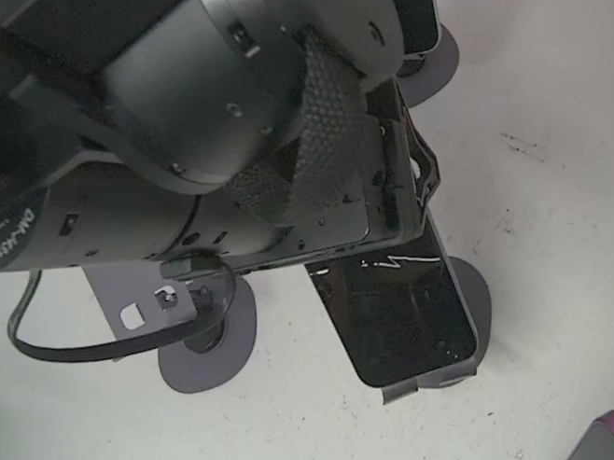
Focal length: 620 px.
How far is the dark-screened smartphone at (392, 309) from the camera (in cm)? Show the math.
Actual size ≈ 6.9 cm
Endpoints: (338, 332), (456, 283)
Size in the image = √((456 - 338)² + (332 - 283)²) = 128 px
Depth = focal length × actual size / size in the image = 620 × 6.9 / 128 = 33.4 cm
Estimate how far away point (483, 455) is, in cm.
36.3
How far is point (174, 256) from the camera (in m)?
0.20
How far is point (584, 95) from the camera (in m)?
0.44
